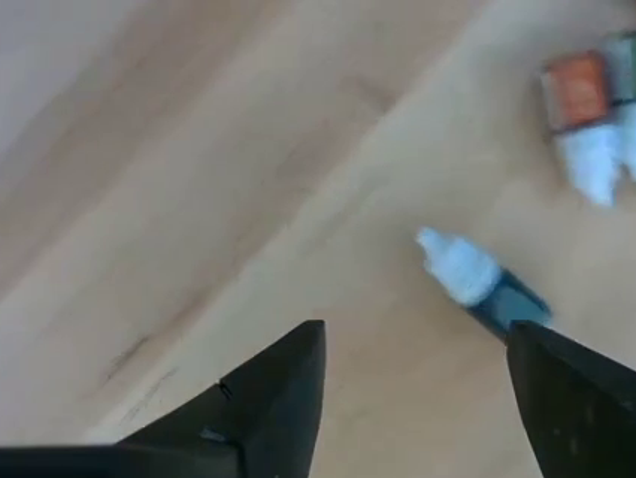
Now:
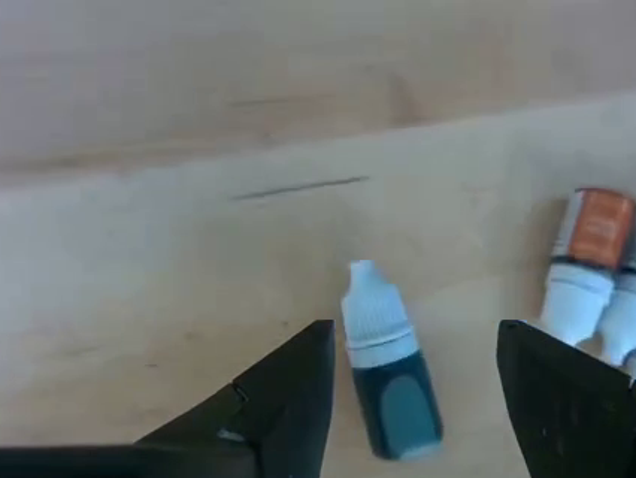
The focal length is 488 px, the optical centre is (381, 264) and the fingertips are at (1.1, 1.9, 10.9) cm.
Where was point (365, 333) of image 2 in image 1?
[459, 282]
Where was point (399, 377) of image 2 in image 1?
[498, 292]
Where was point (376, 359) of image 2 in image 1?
[477, 294]
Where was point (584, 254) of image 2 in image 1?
[577, 119]
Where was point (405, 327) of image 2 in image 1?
[483, 260]
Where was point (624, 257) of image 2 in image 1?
[610, 98]
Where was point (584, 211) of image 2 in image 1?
[560, 88]
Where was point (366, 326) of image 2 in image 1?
[457, 276]
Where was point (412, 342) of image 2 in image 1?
[492, 266]
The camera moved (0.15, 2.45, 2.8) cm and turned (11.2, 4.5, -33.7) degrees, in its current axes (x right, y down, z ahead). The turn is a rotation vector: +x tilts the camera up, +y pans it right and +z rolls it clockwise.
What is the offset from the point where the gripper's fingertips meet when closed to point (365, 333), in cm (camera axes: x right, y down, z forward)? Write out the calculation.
In image 1: (459, 282)
Lens distortion: small
With the camera's turn undone = (459, 282) rotated by (-11.2, -4.5, 33.7) degrees = (373, 404)
Parallax in y = 404 − 333 = 71 px
Pixels from centre = 404 − 264 = 140 px
Depth = (focal length × move down − pixels from centre × move ahead) / parallax = (488 × 2.45 − 140 × 2.8) / 71 = (1195.6 − 392) / 71 = 803.6 / 71 = 11.3 cm
Right of the camera = (x − centre x) × depth / focal length = (365 − 381) × 11.3 / 488 = -0.4 cm
Down from the camera = (y − centre y) × depth / focal length = (333 − 264) × 11.3 / 488 = 1.6 cm
From the fingertips = (right, down, depth) − fingertips = (-0.4, 1.6, 11.3) − (1.1, 1.9, 10.9) = (-1.5, -0.3, 0.4) cm
Between the fingers? maybe
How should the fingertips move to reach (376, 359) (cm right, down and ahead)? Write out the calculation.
In image 1: (477, 294)
Lens distortion: small
With the camera's turn undone = (477, 294) rotated by (-11.2, -4.5, 33.7) degrees = (381, 425)
Parallax in y = 425 − 359 = 66 px
Pixels from centre = 425 − 264 = 161 px
Depth = (focal length × move down − pixels from centre × move ahead) / parallax = (488 × 2.45 − 161 × 2.8) / 66 = (1195.6 − 450.8) / 66 = 744.8 / 66 = 11.3 cm
Right of the camera = (x − centre x) × depth / focal length = (376 − 381) × 11.3 / 488 = -0.1 cm
Down from the camera = (y − centre y) × depth / focal length = (359 − 264) × 11.3 / 488 = 2.2 cm
From the fingertips = (right, down, depth) − fingertips = (-0.1, 2.2, 11.3) − (1.1, 1.9, 10.9) = (-1.2, 0.3, 0.4) cm
Between the fingers? yes
